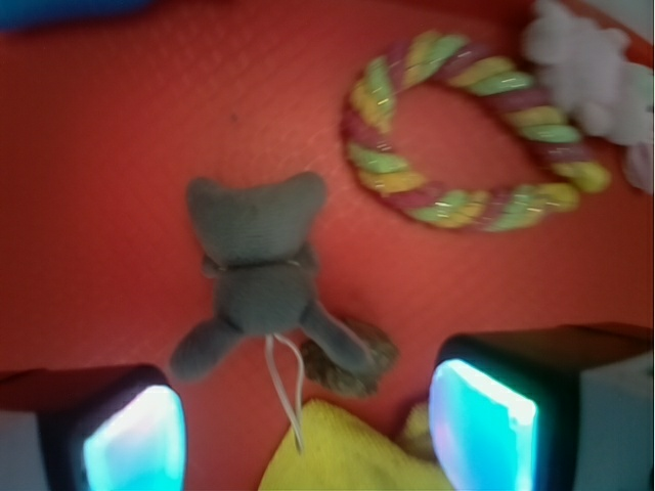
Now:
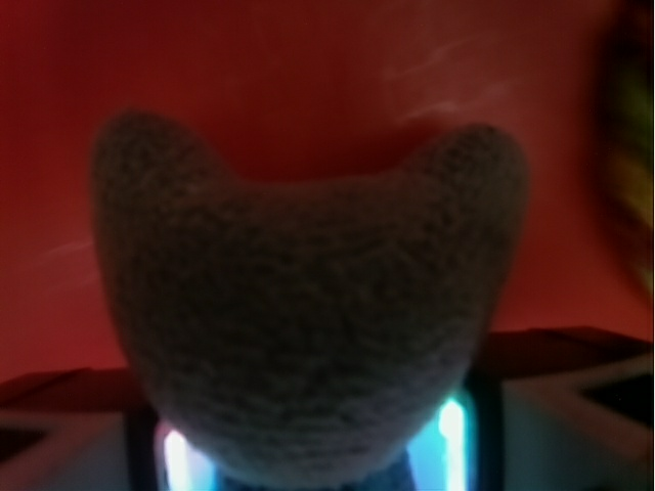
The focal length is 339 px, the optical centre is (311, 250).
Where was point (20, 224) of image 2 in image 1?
[96, 302]
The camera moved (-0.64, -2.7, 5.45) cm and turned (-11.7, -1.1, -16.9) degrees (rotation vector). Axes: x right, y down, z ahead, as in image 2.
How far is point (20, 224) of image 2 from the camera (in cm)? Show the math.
Match in image 1: (96, 302)
Lens distortion: too large to triangulate
Depth ≈ 9.1 cm
